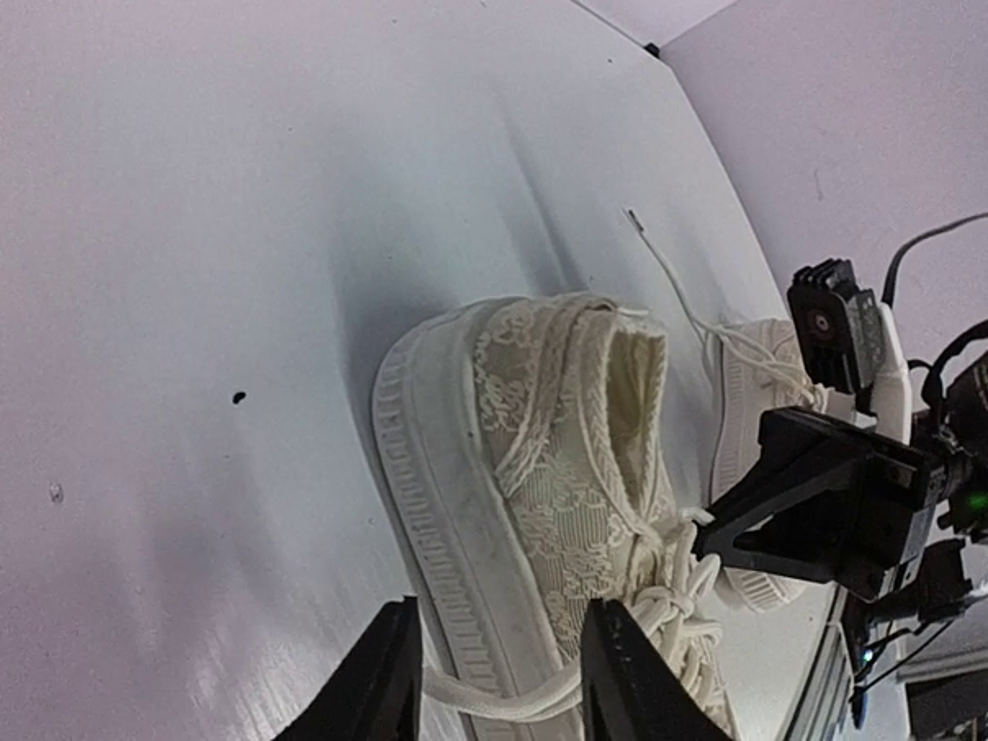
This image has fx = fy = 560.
Input: How far are the pincers' tips from the shoe at [517, 406]?
Output: 6.6 centimeters
